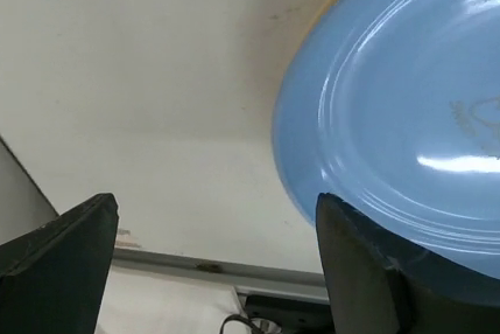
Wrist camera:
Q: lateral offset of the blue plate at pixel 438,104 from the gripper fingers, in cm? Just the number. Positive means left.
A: -9.1
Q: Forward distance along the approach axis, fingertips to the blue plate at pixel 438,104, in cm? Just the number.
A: 5.0
